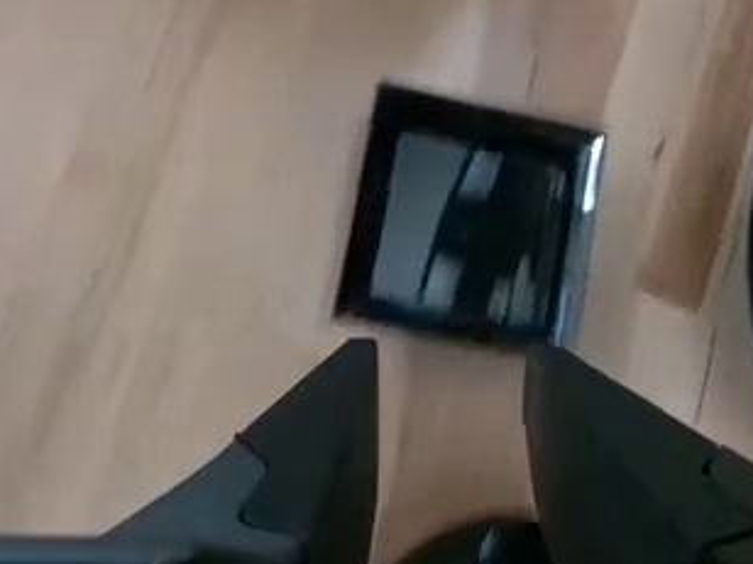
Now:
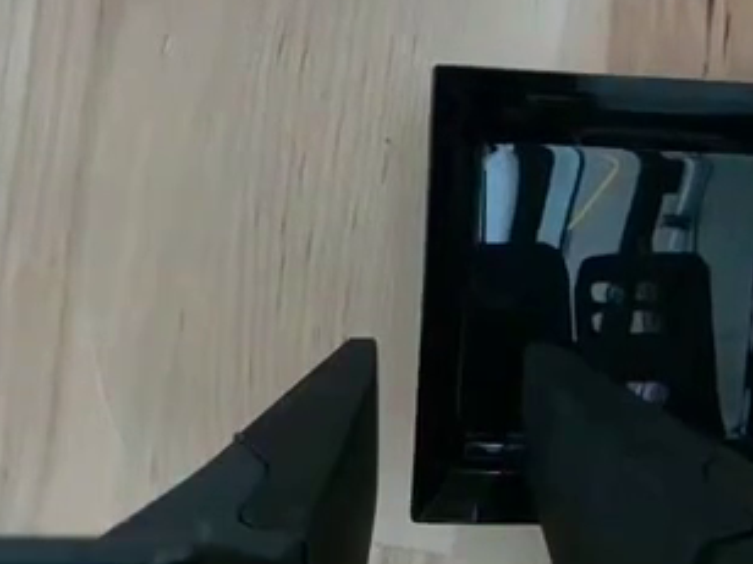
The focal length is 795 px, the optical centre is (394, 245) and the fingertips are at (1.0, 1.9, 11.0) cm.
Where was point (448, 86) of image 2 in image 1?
[385, 96]
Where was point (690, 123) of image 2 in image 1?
[509, 137]
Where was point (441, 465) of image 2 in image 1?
[354, 293]
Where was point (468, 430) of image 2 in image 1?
[372, 280]
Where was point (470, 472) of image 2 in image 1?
[373, 304]
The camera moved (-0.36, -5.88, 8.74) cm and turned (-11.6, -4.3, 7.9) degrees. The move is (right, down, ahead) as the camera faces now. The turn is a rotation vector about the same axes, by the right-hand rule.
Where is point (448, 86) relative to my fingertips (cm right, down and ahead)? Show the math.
Match in image 1: (385, 96)
Lens distortion: small
With the camera's turn undone = (385, 96) rotated by (11.6, 4.3, -7.9) degrees = (413, -81)
Parallax in y = -81 − 86 = -167 px
Pixels from centre = -81 − 245 = -326 px
Depth = (focal length × move down − pixels from centre × move ahead) ÷ parallax = (795 × (-5.88) − (-326) × 8.74) ÷ (-167) = (-4674.6 − (-2849.24)) ÷ (-167) = -1825.36 ÷ (-167) = 10.9 cm
Right of the camera = (x − centre x) × depth ÷ focal length = (448 − 394) × 10.9 ÷ 795 = 0.7 cm
Down from the camera = (y − centre y) × depth ÷ focal length = (86 − 245) × 10.9 ÷ 795 = -2.2 cm
Offset = (right, down, depth) − fingertips = (0.7, -2.2, 10.9) − (1.0, 1.9, 11.0) = (-0.3, -4.1, -0.1) cm
Would closing now pinch that exact spot? no
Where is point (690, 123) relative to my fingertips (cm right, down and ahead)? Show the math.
Match in image 1: (509, 137)
Lens distortion: small
With the camera's turn undone = (509, 137) rotated by (11.6, 4.3, -7.9) degrees = (550, -57)
Parallax in y = -57 − 123 = -180 px
Pixels from centre = -57 − 245 = -302 px
Depth = (focal length × move down − pixels from centre × move ahead) ÷ parallax = (795 × (-5.88) − (-302) × 8.74) ÷ (-180) = (-4674.6 − (-2639.48)) ÷ (-180) = -2035.12 ÷ (-180) = 11.3 cm
Right of the camera = (x − centre x) × depth ÷ focal length = (690 − 394) × 11.3 ÷ 795 = 4.2 cm
Down from the camera = (y − centre y) × depth ÷ focal length = (123 − 245) × 11.3 ÷ 795 = -1.7 cm
Offset = (right, down, depth) − fingertips = (4.2, -1.7, 11.3) − (1.0, 1.9, 11.0) = (3.2, -3.6, 0.3) cm
Would closing now pinch that exact spot? no
